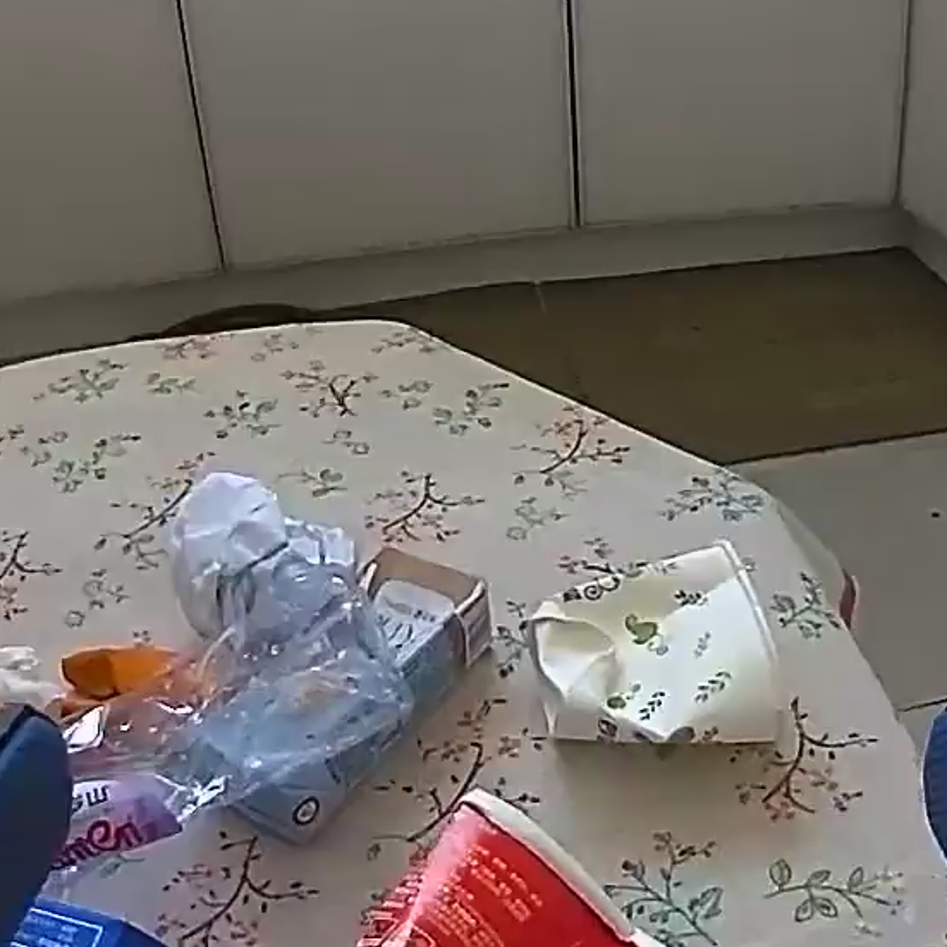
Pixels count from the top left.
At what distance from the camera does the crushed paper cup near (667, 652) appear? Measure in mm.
Approx. 367 mm.

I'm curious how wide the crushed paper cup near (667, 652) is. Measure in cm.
Approx. 8.1 cm.

